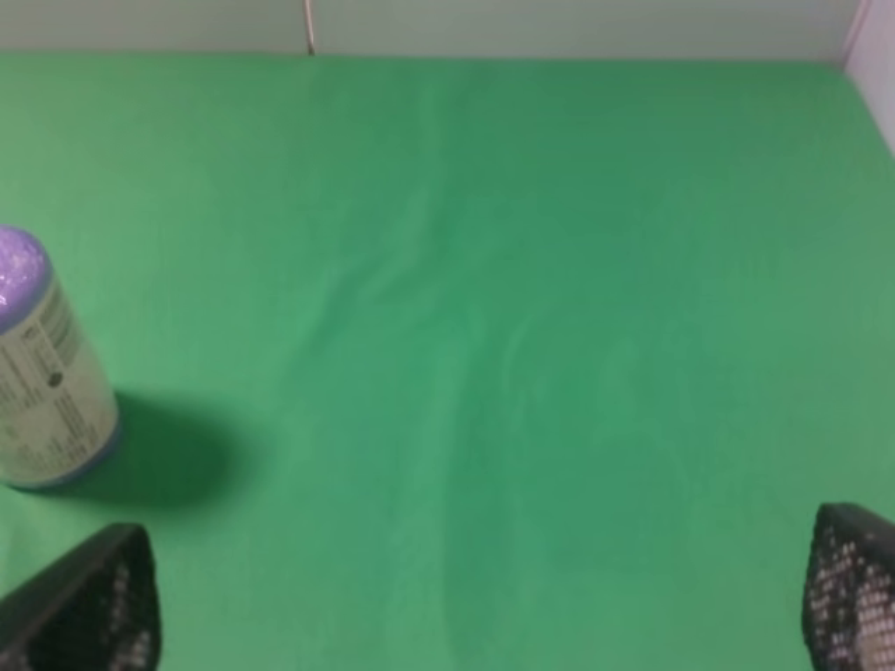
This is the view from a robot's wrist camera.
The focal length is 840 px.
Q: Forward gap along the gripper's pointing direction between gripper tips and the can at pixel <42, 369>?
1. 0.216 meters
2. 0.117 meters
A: 1.
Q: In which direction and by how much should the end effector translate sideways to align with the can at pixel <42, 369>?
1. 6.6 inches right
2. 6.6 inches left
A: 2.
